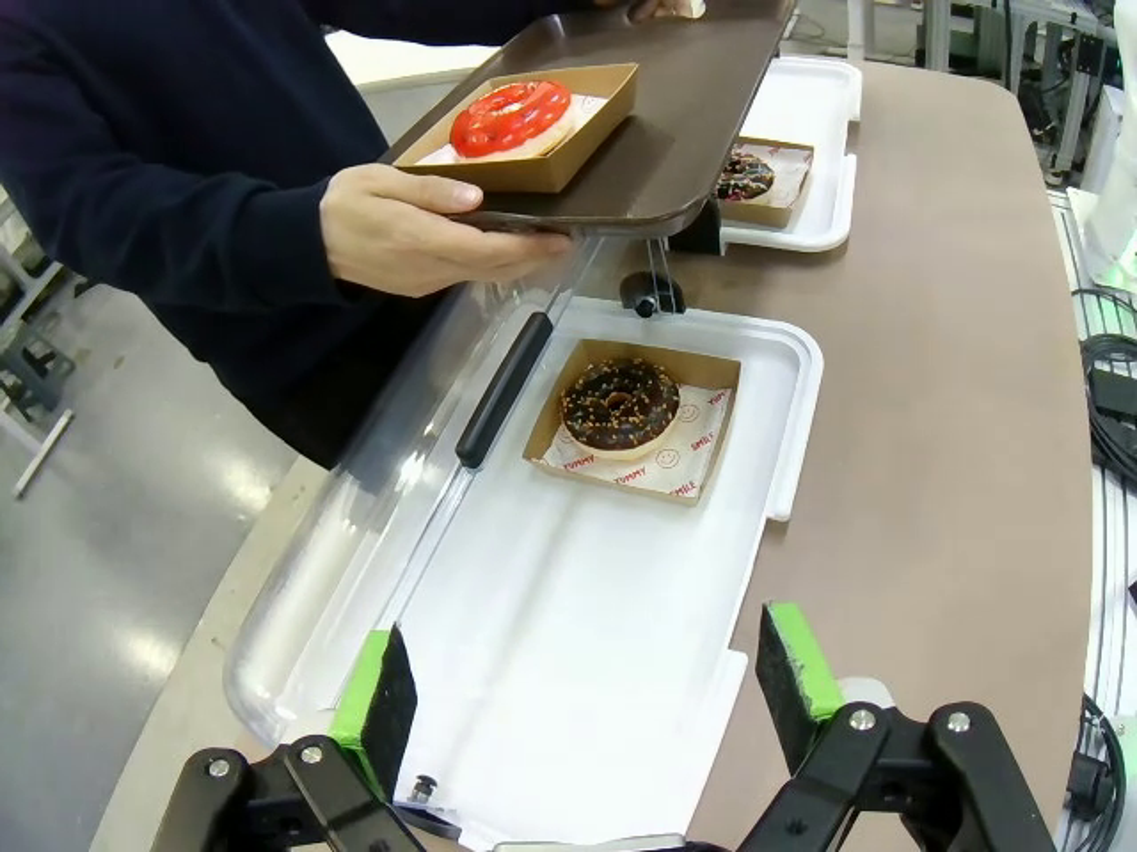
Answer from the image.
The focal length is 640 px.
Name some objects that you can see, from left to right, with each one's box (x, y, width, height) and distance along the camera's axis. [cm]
clear plastic cover: [224, 240, 400, 506]; 32.4 cm
white plastic tray: [229, 298, 594, 552]; 41.1 cm
cardboard food box: [522, 339, 219, 167]; 47.8 cm
white printed paper: [542, 385, 190, 114]; 48.0 cm
chocolate donut: [561, 359, 119, 99]; 49.4 cm
chocolate donut: [716, 147, 59, 55]; 63.0 cm
cardboard food box: [720, 137, 94, 90]; 65.3 cm
white plastic tray: [721, 57, 141, 195]; 75.1 cm
white printed paper: [730, 142, 84, 66]; 65.2 cm

